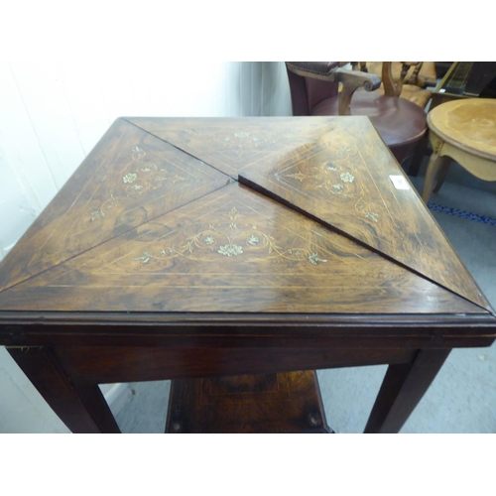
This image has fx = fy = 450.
Input: nearer the camera? the seat cushion at <383, 116> or the lower undertier shelf at <247, 405>
1: the seat cushion 2: the lower undertier shelf
Output: 2
